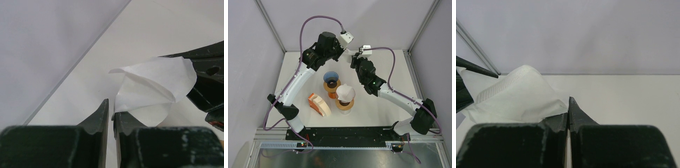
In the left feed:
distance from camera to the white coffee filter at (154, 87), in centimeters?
around 12.4 cm

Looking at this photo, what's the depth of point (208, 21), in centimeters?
around 46.9 cm

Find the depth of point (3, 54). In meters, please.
around 0.412 m

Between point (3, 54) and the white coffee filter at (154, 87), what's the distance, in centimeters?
around 48.1 cm

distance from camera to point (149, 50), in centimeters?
around 52.7 cm

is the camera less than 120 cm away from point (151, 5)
yes

